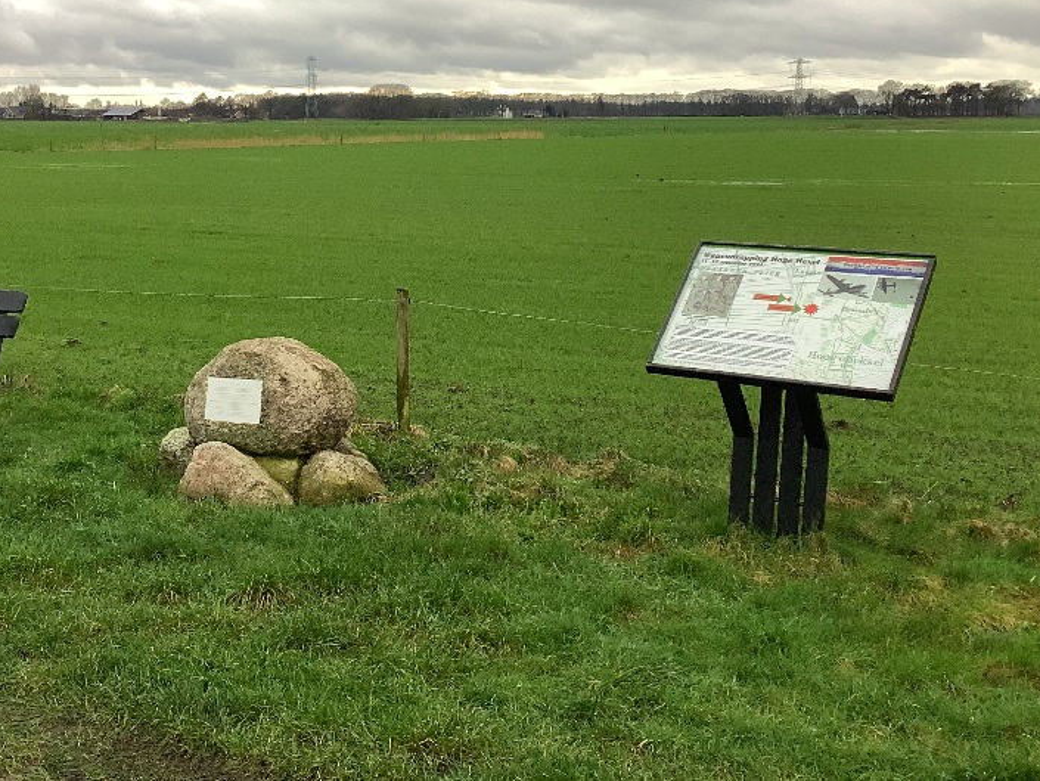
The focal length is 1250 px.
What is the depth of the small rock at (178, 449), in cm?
721.1
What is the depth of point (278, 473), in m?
6.89
